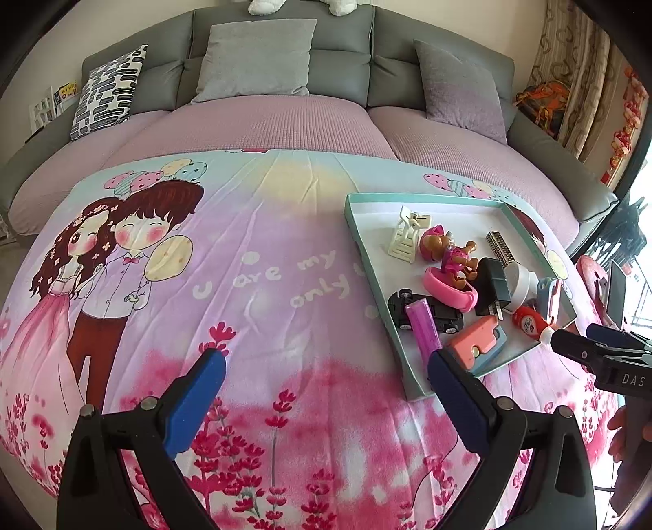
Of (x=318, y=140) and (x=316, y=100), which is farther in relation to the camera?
(x=316, y=100)

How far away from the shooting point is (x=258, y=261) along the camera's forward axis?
251mm

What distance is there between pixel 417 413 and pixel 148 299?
27.0 cm

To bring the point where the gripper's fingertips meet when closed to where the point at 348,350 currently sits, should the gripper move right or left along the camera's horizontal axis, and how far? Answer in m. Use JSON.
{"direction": "right", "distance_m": 0.020}

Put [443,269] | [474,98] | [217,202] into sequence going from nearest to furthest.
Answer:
[443,269]
[217,202]
[474,98]

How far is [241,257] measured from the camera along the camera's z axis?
25.2cm

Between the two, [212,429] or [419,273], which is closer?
[212,429]

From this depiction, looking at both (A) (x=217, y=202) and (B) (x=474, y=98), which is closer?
(A) (x=217, y=202)

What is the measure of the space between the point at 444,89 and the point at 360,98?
0.33m

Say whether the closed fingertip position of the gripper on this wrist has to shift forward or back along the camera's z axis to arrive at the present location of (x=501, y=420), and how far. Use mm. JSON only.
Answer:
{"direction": "back", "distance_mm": 75}

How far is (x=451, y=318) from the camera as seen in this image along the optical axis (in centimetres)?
20.0

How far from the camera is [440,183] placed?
0.39 meters

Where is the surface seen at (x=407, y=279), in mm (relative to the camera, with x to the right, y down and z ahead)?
(87, -1, 252)

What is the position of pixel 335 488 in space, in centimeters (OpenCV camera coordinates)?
(0.8, 14.8, 13.3)

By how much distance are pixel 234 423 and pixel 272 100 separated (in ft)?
2.61

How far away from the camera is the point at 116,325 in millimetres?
183

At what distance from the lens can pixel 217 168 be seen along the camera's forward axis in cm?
34.5

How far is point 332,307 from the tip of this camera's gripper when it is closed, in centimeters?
10.0

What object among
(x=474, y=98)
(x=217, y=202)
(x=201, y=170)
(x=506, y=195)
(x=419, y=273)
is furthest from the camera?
(x=474, y=98)

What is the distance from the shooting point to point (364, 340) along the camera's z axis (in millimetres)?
212

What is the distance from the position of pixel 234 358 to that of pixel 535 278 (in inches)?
14.14

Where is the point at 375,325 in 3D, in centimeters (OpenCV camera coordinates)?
(4.6, 4.1, 22.1)

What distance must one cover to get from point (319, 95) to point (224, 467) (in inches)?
40.14

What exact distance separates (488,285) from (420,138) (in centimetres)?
51.0

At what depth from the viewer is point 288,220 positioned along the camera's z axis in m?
0.29

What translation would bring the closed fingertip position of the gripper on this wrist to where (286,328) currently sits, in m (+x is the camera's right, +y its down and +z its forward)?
(-0.033, 0.007, 0.081)

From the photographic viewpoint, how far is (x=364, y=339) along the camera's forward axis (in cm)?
21.3
